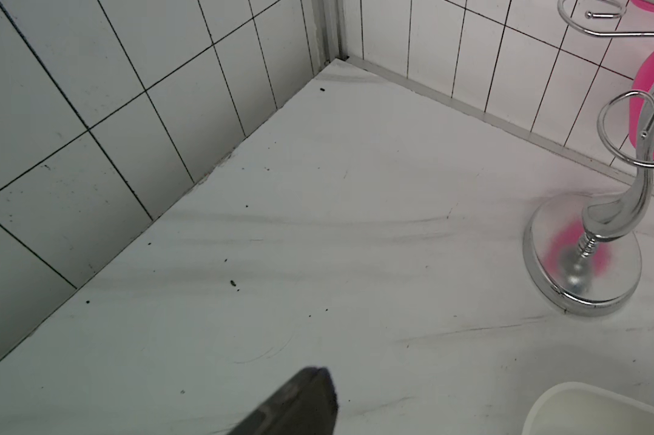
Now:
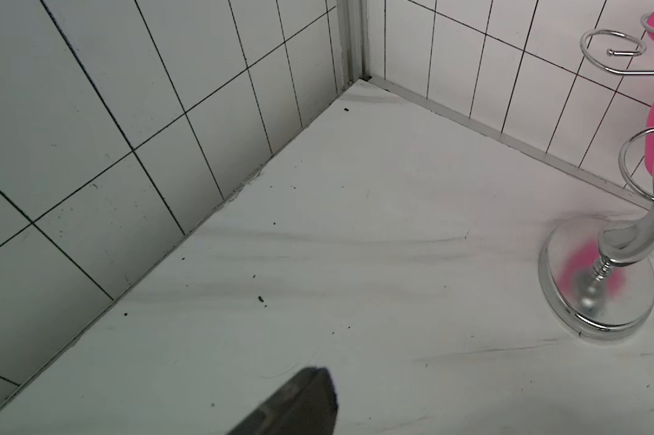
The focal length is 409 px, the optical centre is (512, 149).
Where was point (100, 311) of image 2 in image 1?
[61, 300]
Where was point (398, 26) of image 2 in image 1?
[375, 2]
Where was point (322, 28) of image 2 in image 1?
[294, 4]
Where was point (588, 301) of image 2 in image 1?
[573, 278]
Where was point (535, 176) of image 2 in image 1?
[519, 155]
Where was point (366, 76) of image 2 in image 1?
[343, 55]
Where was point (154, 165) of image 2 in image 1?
[113, 145]
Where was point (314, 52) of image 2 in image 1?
[287, 30]
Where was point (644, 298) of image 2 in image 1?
[630, 274]
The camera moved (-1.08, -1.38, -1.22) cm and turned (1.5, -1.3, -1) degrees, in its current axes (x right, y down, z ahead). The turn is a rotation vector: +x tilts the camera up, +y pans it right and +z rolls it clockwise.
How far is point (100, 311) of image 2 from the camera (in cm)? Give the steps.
Match in image 1: (61, 300)
Lens distortion: small, but non-square pixels can throw off triangulation
Depth: about 40.3 cm
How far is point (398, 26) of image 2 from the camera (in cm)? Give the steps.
Match in image 1: (375, 2)
Lens distortion: small, but non-square pixels can throw off triangulation
Depth: about 59.5 cm
